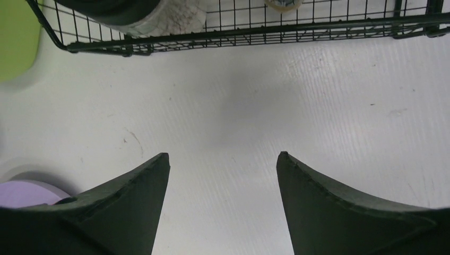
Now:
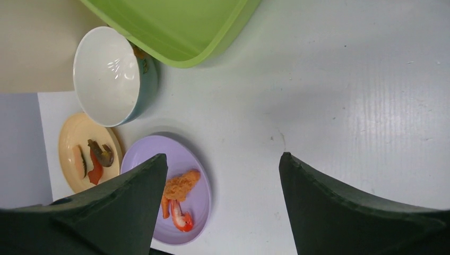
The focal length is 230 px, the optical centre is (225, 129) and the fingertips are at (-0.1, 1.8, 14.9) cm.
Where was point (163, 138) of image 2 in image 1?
[22, 183]
